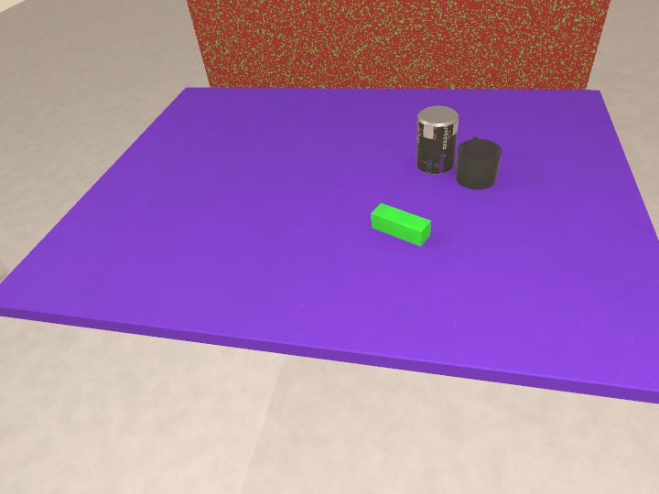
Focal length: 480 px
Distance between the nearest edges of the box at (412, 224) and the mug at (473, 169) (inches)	5.9
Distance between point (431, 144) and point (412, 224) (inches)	7.5
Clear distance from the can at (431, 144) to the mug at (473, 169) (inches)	0.4
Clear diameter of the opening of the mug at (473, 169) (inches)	2.7
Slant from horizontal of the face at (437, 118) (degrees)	0
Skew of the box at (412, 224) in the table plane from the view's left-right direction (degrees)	36
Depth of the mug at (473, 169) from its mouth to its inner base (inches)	2.3
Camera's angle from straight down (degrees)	47
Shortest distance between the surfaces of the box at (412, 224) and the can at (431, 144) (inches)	6.0
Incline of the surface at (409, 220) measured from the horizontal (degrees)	1
